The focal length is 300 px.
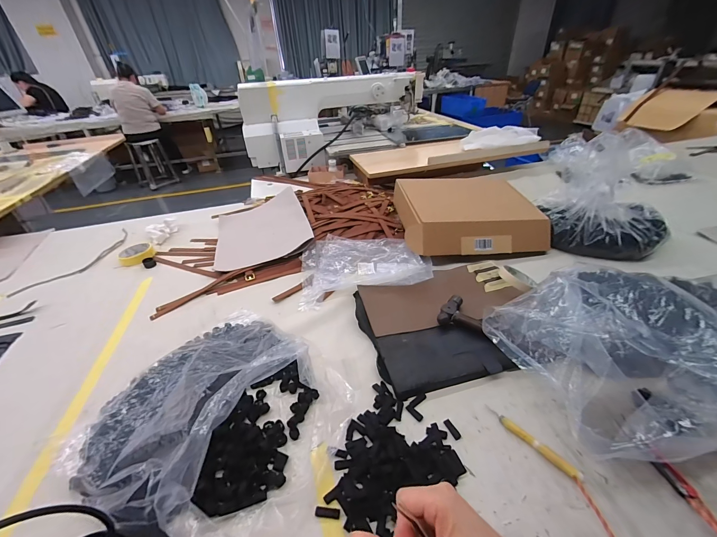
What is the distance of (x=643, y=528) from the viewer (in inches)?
13.72

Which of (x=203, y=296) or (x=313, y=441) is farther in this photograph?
(x=203, y=296)

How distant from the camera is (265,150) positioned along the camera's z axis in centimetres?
150.5

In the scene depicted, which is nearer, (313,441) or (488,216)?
(313,441)

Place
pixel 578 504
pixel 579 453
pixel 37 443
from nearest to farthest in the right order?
1. pixel 578 504
2. pixel 579 453
3. pixel 37 443

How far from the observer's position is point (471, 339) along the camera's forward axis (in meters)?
0.549

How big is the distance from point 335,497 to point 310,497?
31mm

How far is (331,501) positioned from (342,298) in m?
0.376

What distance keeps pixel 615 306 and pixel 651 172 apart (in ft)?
4.178

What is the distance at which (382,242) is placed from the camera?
32.28 inches

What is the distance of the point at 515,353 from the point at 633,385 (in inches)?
8.47

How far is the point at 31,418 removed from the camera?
487 mm

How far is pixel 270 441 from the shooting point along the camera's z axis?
42.7cm

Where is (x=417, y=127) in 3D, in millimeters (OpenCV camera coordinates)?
(370, -875, 1880)

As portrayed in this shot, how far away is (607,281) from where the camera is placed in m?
0.604

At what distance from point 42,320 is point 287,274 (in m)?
0.550

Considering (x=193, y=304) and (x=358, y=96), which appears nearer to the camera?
(x=193, y=304)

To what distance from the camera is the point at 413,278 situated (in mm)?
668

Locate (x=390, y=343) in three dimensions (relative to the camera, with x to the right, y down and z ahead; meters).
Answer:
(0.058, 0.138, 0.553)

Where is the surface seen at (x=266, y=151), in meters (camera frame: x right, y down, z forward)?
(-0.459, -0.583, 1.513)

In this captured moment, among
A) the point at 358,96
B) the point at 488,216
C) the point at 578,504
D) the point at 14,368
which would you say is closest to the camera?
the point at 578,504

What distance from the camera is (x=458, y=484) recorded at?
1.256 ft

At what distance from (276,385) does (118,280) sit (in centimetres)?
58.8
